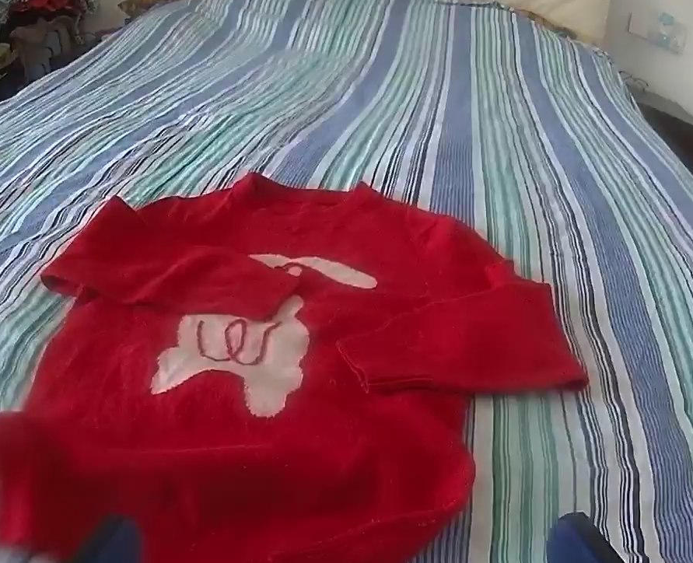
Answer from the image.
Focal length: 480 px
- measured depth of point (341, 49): 126.8 centimetres
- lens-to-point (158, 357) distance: 35.2 centimetres
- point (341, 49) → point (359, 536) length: 131.2 centimetres
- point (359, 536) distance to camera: 24.7 centimetres
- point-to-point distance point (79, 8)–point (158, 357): 228.7 centimetres
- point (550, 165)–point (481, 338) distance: 47.5 centimetres
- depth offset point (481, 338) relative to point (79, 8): -138.2 centimetres
